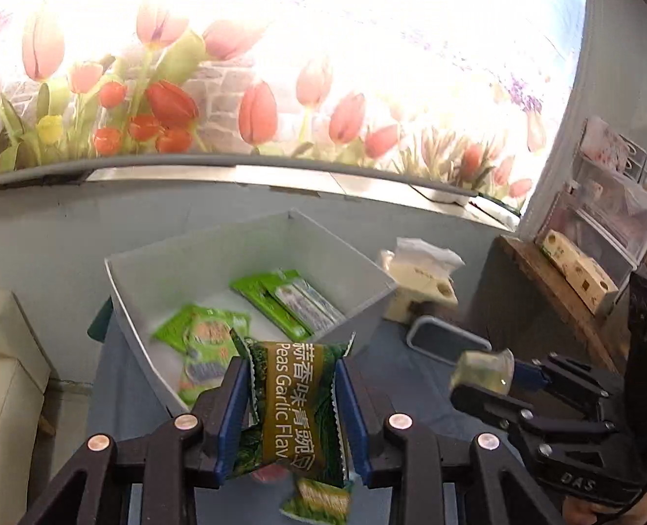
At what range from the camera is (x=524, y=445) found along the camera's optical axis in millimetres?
102

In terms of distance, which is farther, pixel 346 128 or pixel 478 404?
pixel 346 128

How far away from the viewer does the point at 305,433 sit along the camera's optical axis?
0.332 ft

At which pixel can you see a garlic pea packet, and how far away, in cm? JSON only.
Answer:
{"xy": [292, 413], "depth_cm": 10.5}

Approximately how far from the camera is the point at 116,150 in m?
0.349

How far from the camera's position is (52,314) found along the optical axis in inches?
19.56

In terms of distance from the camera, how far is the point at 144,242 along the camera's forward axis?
0.486 metres

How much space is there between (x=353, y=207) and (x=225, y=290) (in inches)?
11.24

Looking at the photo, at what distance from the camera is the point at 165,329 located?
342 mm

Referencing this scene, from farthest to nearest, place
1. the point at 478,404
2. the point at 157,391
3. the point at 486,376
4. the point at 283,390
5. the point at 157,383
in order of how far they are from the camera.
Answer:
the point at 157,391 → the point at 157,383 → the point at 486,376 → the point at 478,404 → the point at 283,390

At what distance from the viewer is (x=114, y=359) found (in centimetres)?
29.3

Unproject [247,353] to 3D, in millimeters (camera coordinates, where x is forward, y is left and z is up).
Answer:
(116, 31, -37)

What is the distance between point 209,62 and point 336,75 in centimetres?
19.1

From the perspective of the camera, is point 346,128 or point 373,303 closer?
point 373,303

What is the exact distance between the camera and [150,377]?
23.7 cm

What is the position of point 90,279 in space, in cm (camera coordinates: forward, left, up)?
(48.6, 48.1, -2.6)

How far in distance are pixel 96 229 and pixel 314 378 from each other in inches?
21.07

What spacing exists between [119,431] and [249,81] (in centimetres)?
47.8
